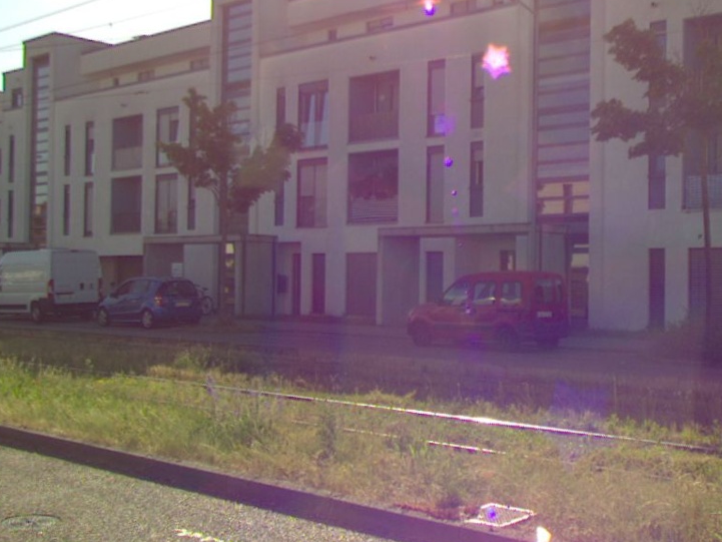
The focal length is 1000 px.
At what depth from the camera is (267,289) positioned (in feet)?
118

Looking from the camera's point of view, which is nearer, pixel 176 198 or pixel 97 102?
pixel 176 198

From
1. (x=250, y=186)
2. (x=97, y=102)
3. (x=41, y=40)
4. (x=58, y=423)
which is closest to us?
(x=58, y=423)

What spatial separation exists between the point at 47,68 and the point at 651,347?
38035 mm

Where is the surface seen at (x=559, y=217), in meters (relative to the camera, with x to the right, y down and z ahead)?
(5.99, -1.54, 29.64)

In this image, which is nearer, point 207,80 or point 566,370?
point 566,370

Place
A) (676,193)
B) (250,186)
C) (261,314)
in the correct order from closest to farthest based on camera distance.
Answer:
(676,193) < (250,186) < (261,314)

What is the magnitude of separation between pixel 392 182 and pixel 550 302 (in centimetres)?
1569

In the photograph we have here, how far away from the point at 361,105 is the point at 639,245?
12.9 m

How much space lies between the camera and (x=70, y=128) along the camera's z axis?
1946 inches

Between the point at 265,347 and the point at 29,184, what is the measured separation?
1292 inches

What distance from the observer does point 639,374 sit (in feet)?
53.7

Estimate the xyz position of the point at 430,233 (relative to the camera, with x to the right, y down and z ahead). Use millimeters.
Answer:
(2050, -1052, 28833)

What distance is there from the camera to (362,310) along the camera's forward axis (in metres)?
35.3

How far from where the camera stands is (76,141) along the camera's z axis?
4895cm

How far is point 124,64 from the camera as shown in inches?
1918

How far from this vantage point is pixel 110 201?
4695cm

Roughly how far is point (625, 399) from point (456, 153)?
20396 mm

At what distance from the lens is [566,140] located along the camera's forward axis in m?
32.1

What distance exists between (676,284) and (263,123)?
18.6 m

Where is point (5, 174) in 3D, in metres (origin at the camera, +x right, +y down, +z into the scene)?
(-18.32, -4.87, 53.84)

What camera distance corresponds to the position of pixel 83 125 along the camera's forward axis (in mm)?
48543
